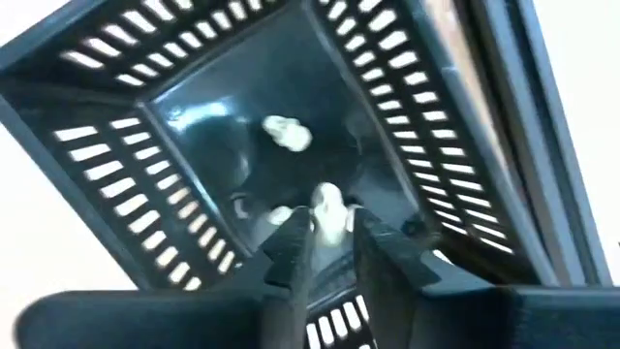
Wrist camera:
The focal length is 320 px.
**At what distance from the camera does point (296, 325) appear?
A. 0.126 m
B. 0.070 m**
B

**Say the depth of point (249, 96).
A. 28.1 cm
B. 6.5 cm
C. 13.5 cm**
C

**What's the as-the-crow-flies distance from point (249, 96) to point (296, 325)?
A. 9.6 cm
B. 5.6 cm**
A

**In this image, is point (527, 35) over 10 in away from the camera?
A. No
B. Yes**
A

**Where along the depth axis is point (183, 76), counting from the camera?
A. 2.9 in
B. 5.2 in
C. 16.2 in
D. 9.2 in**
B

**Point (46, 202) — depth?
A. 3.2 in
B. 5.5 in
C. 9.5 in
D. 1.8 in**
B

